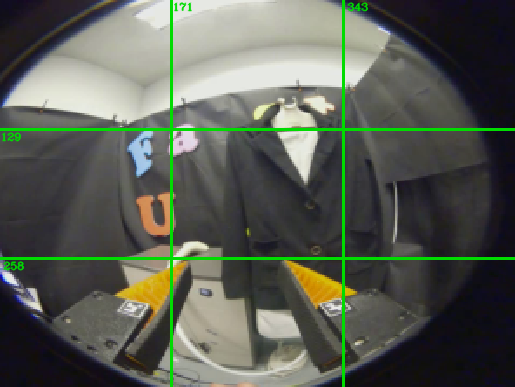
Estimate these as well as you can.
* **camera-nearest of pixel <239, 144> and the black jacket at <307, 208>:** The black jacket at <307, 208>.
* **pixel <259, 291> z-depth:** 388 mm.
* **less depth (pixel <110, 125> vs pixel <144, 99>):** Pixel <110, 125>.
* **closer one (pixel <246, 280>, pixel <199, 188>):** Pixel <246, 280>.
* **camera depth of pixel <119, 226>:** 882 mm.
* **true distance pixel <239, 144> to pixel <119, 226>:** 1069 mm.
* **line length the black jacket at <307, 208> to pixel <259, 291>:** 274 mm.
